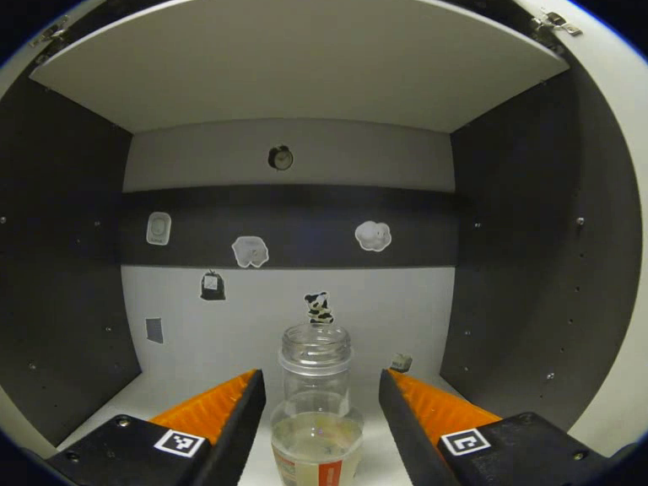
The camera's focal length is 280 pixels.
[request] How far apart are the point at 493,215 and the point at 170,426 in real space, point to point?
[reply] 352 millimetres.
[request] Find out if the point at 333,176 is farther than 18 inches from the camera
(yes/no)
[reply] No.
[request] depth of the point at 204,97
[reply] 251 millimetres.
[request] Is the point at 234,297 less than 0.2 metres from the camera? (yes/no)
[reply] No.
